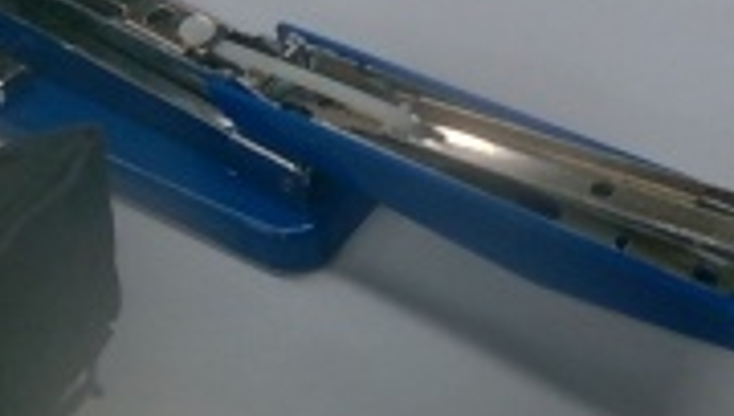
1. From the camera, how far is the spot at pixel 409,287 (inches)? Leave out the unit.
7.3
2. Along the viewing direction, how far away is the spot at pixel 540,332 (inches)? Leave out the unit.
6.9
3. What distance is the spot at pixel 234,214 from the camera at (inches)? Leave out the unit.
7.4
